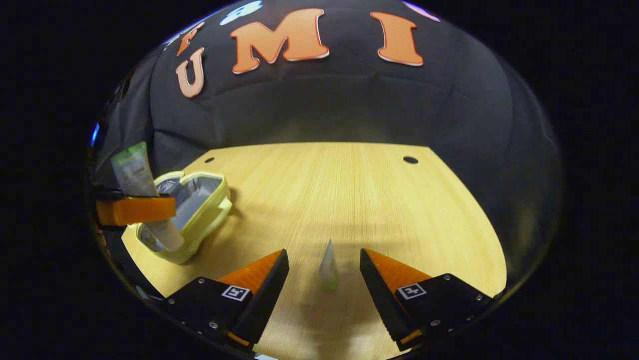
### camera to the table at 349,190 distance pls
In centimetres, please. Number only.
36.6

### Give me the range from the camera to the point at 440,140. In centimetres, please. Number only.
51.4

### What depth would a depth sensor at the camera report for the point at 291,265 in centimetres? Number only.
22.1

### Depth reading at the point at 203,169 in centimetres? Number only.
53.1

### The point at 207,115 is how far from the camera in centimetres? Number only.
53.9

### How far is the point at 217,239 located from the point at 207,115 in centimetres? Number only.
64.7

